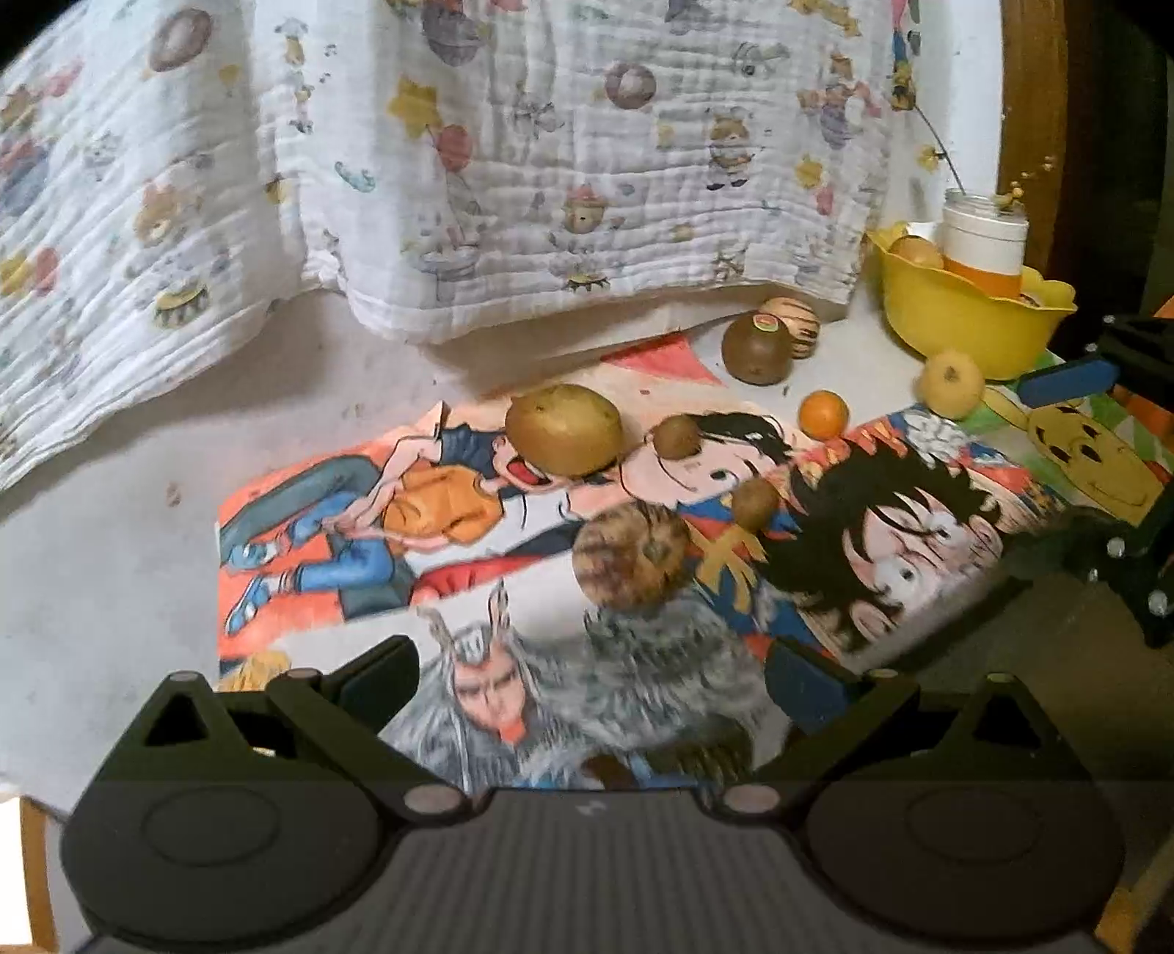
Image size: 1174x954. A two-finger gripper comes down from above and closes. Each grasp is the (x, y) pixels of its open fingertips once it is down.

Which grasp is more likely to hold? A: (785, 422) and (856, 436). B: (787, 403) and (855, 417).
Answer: A

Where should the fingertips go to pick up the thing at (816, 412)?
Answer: [[769, 429], [868, 422]]

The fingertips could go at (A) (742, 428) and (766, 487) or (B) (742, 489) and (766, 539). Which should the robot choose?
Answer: B

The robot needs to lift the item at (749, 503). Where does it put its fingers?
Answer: [[724, 489], [782, 539]]

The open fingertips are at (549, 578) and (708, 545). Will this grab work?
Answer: Yes

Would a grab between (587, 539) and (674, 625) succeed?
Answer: Yes

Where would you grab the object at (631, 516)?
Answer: [[542, 605], [723, 548]]

